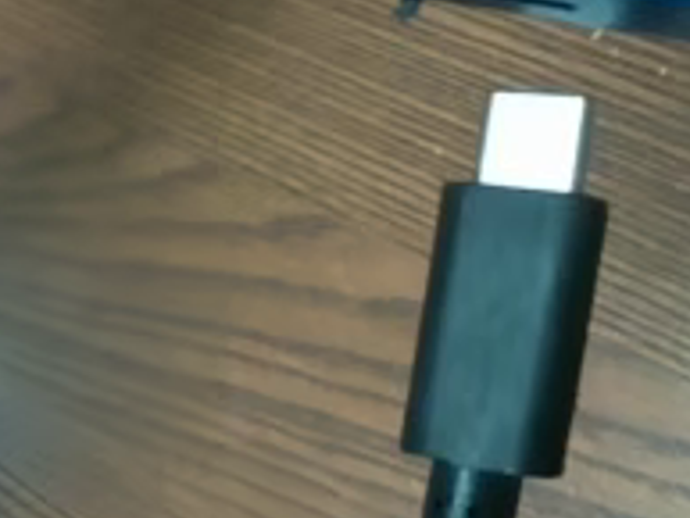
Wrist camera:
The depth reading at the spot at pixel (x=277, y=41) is 13.7 in.
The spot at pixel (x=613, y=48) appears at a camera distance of 11.4 in.
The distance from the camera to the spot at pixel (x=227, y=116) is 14.0 in.
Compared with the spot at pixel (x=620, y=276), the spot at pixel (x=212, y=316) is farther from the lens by 2.7 in.
